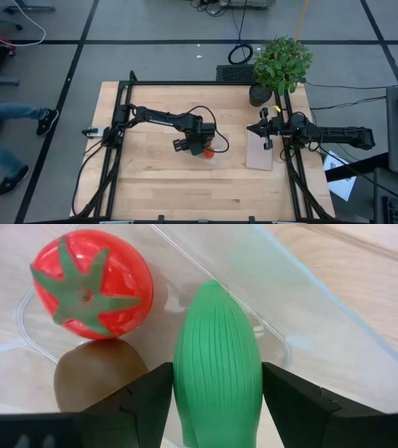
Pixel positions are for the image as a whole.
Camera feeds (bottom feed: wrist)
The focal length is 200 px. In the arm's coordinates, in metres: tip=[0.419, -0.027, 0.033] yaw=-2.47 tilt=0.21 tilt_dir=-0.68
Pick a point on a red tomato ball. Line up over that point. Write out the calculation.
Red tomato ball: pixel (90, 283)
Spot straight below the gripper: (219, 373)
Gap right in the image ~ -0.058 m
Gap up in the image ~ 0.046 m
Image right, in the arm's axes = (cos(yaw), sin(yaw)) = (cos(-2.47), sin(-2.47)) = (-0.783, -0.622)
Image up, in the arm's axes = (-sin(yaw), cos(yaw)) = (0.622, -0.783)
Move = gap right * image right + gap up * image up = -0.058 * (-0.783, -0.622) + 0.046 * (0.622, -0.783) = (0.074, 0.000) m
Goal = tip + move = (0.419, -0.027) + (0.074, 0.000) = (0.493, -0.027) m
Length of the move = sqrt(0.074**2 + 0.000**2) = 0.074 m
Lined up before moving (within 0.02 m)? 0.074 >= 0.02, so no
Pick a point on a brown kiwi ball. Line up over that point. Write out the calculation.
Brown kiwi ball: pixel (93, 373)
Spot straight below the gripper: (219, 373)
Gap right in the image ~ -0.062 m
Gap up in the image ~ 0.004 m
Image right, in the arm's axes = (cos(yaw), sin(yaw)) = (cos(-2.47), sin(-2.47)) = (-0.783, -0.622)
Image up, in the arm's axes = (-sin(yaw), cos(yaw)) = (0.622, -0.783)
Move = gap right * image right + gap up * image up = -0.062 * (-0.783, -0.622) + 0.004 * (0.622, -0.783) = (0.051, 0.035) m
Goal = tip + move = (0.419, -0.027) + (0.051, 0.035) = (0.470, 0.008) m
Length of the move = sqrt(0.051**2 + 0.035**2) = 0.062 m
Lined up before moving (within 0.02 m)? 0.062 >= 0.02, so no
